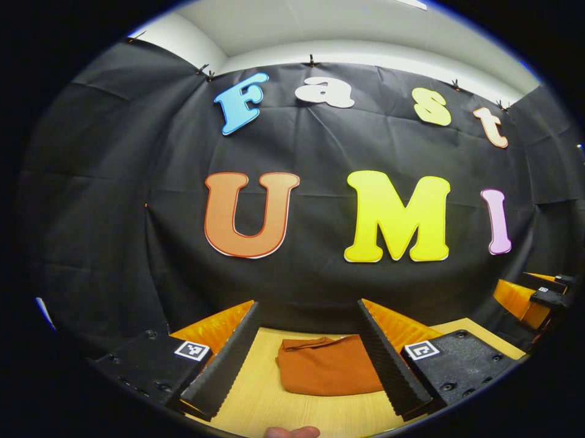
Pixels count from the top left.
Input: What's the distance to pixel (165, 327) from the camera position? (Unit: millimeters)
Output: 572 millimeters
Input: Looking at this photo, what's the depth of pixel (209, 225)? (Unit: millimeters)
Output: 600 millimeters
Input: how far apart pixel (347, 143) and pixel (248, 129)
(Unit: millimeters)
Output: 350 millimeters
Input: Quick one: depth of pixel (347, 143)? (Unit: millimeters)
Output: 544 millimeters
Input: What is the distance between the camera and pixel (249, 297)? (Unit: millimeters)
Output: 572 millimeters
Input: Please tell me the depth of pixel (226, 232) as seen from the camera. (Unit: millimeters)
Output: 590 millimeters
Input: Pixel (209, 225) from pixel (249, 297), distance? (Unit: millimeters)
Output: 293 millimeters
Input: i need the depth for pixel (283, 266)
(Unit: millimeters)
Output: 557 millimeters
